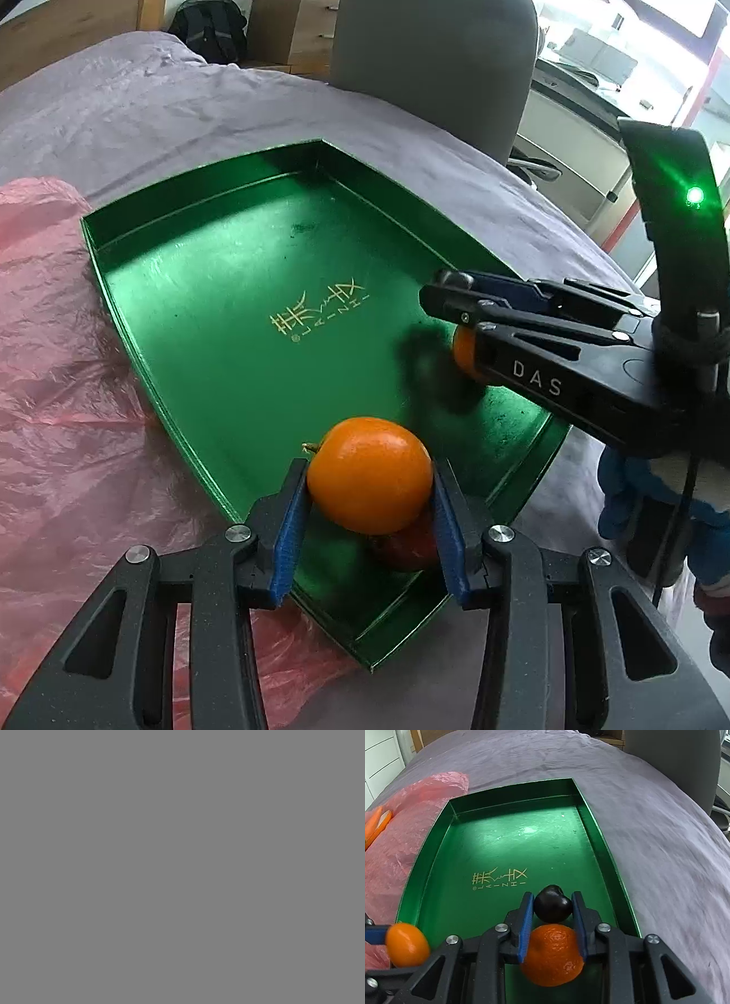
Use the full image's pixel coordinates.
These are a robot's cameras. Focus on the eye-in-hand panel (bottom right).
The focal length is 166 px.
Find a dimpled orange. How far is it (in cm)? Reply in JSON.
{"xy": [552, 956], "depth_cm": 8.4}
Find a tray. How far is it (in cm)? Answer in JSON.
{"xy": [493, 851], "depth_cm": 19.3}
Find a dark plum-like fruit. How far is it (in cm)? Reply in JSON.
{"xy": [552, 907], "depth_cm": 11.1}
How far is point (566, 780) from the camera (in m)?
0.246
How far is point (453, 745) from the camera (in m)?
0.845
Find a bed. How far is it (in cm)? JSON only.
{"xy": [530, 745], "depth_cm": 55.2}
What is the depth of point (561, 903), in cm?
11.1
